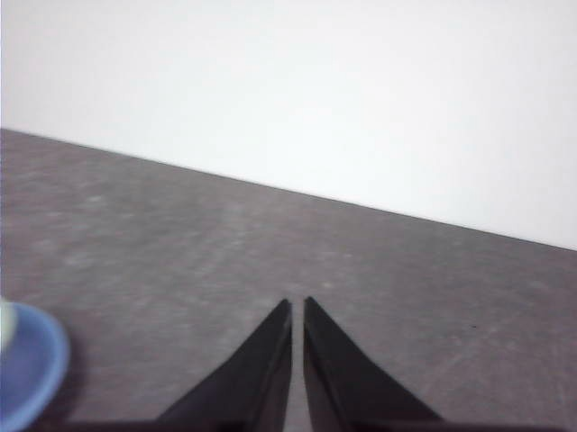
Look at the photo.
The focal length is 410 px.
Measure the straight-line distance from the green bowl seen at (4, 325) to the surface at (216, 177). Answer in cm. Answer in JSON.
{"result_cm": 50.8}

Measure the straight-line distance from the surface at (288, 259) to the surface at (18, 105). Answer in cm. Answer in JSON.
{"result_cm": 70.6}

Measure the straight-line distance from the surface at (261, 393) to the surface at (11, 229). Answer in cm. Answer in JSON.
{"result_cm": 62.0}

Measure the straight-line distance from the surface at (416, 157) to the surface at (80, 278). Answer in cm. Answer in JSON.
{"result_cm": 54.8}

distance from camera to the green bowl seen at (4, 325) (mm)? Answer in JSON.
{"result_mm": 334}

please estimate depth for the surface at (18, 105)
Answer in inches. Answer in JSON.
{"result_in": 34.0}

